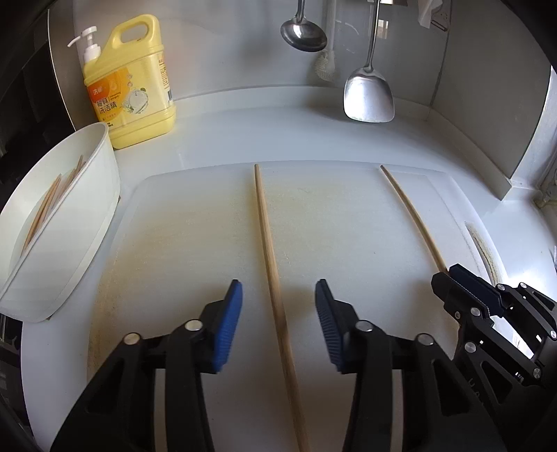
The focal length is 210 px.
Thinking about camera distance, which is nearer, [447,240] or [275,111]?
[447,240]

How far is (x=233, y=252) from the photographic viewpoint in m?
0.148

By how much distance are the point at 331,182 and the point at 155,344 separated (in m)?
0.184

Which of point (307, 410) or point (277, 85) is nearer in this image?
point (307, 410)

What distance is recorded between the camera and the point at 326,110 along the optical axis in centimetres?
33.3

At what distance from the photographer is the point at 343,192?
0.184 m

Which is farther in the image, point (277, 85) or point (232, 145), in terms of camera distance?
point (277, 85)

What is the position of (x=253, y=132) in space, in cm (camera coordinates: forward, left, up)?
(27.3, 3.5, 13.9)

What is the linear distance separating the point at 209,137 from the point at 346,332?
292 mm

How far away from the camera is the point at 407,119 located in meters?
0.349

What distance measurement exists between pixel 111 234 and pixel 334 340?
218 millimetres

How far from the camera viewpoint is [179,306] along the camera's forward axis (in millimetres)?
123

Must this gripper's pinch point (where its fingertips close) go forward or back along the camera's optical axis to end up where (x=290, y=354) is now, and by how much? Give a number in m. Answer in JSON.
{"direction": "back", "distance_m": 0.024}

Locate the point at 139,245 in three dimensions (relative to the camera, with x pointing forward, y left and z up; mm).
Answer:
(152, 117, -11)

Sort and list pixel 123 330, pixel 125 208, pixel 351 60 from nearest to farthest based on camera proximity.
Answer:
pixel 123 330
pixel 125 208
pixel 351 60

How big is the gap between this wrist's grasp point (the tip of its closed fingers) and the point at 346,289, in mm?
45

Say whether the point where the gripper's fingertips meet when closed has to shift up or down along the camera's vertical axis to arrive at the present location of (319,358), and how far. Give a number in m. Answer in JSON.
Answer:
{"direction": "down", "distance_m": 0.037}

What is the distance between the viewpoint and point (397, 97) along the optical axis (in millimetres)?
336

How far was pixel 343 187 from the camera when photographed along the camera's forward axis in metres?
0.187

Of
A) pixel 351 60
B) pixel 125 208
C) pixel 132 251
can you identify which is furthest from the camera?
pixel 351 60

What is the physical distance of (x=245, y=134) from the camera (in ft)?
0.888

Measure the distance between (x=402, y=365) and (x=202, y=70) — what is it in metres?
0.437

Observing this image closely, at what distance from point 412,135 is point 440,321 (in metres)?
0.326

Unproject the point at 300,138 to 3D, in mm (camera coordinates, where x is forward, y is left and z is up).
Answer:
(262, -29, 124)

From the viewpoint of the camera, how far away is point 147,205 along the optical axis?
179 mm

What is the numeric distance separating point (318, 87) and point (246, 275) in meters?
0.358

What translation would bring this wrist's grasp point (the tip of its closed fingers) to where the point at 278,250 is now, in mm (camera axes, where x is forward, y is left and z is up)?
(18, 0, 22)
